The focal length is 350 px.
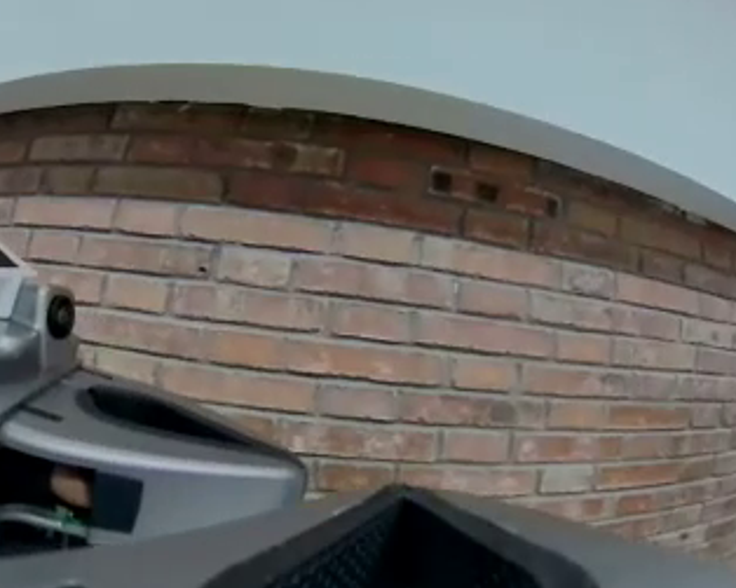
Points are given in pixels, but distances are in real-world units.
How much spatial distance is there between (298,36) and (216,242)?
0.304 m

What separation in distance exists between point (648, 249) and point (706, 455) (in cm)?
49.3

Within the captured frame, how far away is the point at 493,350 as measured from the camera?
522 millimetres

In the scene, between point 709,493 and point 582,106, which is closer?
point 582,106

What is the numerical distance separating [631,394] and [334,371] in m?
0.537

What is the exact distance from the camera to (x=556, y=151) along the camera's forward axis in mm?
474

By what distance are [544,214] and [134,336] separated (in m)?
0.684

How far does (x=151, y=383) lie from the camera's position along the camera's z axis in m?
0.497

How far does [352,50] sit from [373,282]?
0.314m

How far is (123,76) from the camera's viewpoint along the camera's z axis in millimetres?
408

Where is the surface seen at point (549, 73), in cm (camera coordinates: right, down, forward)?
(24.4, -31.5, 41.5)

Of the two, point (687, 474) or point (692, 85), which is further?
point (687, 474)

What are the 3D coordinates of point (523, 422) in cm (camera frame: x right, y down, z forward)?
(25.0, 21.0, 51.4)

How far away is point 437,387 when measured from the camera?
20.25 inches

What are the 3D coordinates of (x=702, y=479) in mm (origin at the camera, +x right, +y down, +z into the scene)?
(731, 408, 515)

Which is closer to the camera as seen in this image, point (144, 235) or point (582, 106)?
point (582, 106)

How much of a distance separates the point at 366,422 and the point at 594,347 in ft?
1.335

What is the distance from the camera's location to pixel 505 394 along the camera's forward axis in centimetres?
51.7

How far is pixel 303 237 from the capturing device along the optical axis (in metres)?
0.525

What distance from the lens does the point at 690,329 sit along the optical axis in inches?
21.32

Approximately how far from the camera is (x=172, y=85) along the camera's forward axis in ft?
1.434
